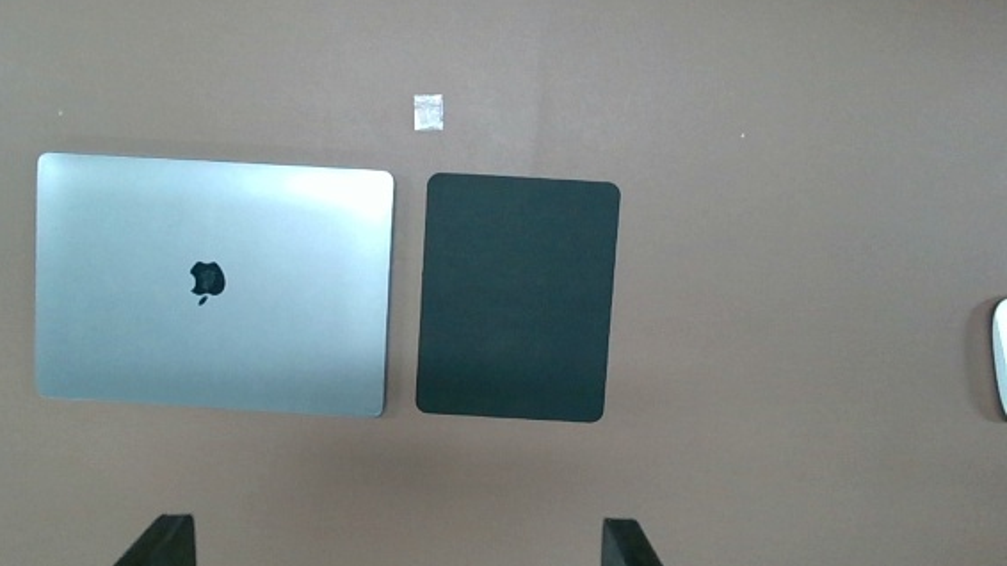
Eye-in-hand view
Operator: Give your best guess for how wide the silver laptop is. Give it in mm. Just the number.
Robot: 210
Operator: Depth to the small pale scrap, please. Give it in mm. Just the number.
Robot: 579
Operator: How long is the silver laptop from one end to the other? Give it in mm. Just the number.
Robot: 305
